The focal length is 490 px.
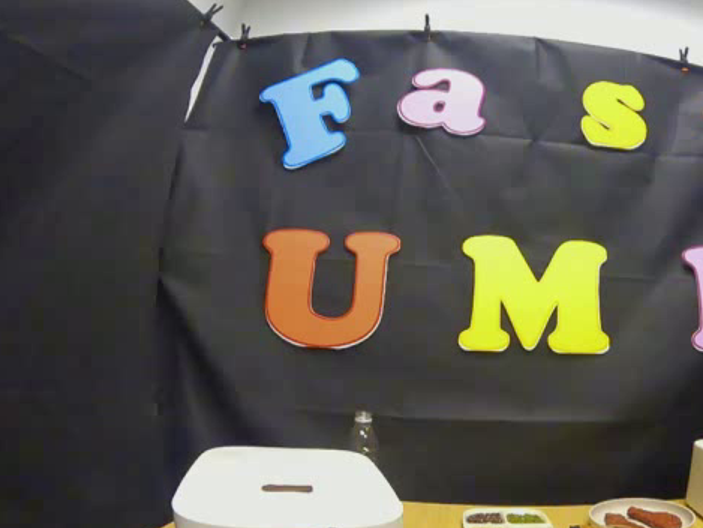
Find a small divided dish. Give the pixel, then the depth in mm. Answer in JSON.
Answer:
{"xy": [507, 521], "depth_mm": 682}

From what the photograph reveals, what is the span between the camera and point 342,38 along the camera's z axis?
1277mm

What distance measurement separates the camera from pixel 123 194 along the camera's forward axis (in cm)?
102.3

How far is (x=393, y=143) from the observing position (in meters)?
1.168

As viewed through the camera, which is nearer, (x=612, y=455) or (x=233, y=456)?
(x=233, y=456)

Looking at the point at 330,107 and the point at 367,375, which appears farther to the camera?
the point at 330,107

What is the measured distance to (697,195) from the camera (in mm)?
973

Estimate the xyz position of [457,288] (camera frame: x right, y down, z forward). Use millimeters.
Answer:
(237, 62, 1046)

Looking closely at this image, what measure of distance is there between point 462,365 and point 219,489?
683mm

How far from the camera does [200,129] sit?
1245 mm

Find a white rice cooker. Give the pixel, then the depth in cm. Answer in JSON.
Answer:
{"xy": [287, 525], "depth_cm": 35.4}

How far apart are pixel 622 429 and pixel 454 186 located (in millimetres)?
759

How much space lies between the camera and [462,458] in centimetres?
93.3

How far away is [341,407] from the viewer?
3.330 ft

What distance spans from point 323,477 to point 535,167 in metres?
0.943

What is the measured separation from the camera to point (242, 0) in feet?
6.642

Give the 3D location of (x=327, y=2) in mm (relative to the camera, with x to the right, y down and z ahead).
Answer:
(-194, -1342, 1873)

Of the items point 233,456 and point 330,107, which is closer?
point 233,456

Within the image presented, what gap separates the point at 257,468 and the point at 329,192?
2.622 feet
